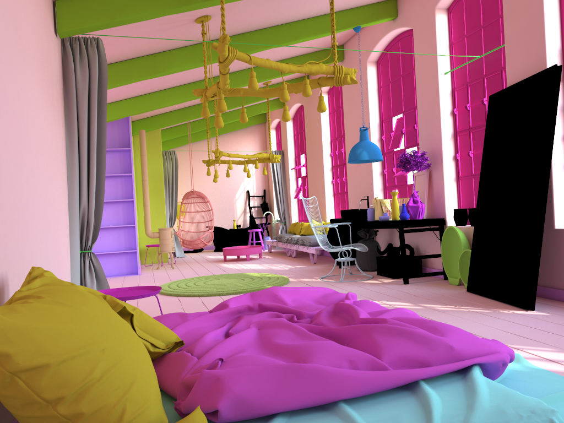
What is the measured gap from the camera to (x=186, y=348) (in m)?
2.34

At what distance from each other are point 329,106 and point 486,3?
5.07 metres

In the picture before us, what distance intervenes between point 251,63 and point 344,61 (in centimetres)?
524

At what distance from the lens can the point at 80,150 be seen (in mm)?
4483

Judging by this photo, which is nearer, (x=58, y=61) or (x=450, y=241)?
(x=58, y=61)

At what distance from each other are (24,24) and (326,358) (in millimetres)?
2705

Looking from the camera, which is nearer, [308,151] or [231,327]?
[231,327]

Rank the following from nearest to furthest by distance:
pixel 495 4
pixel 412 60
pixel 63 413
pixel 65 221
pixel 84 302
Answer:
pixel 63 413 → pixel 84 302 → pixel 65 221 → pixel 495 4 → pixel 412 60

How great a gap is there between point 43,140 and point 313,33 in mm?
4620

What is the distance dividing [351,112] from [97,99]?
18.0 ft

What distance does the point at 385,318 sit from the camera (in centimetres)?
239

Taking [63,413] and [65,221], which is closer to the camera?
[63,413]

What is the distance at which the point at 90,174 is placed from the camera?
451 cm

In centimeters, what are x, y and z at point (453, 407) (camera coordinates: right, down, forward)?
(67, 74, 190)

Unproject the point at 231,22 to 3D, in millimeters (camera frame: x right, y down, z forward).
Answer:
(-633, -2439, 6131)

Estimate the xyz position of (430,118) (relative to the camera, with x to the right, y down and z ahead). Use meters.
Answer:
(2.03, -1.35, 6.66)

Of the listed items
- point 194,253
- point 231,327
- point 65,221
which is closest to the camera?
point 231,327

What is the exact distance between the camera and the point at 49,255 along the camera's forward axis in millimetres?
3393

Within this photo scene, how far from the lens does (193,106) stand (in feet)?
34.5

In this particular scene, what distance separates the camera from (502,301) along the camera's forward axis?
478 centimetres

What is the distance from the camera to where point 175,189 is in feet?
41.8

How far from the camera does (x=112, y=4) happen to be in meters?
4.30

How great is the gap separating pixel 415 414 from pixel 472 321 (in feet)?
8.30
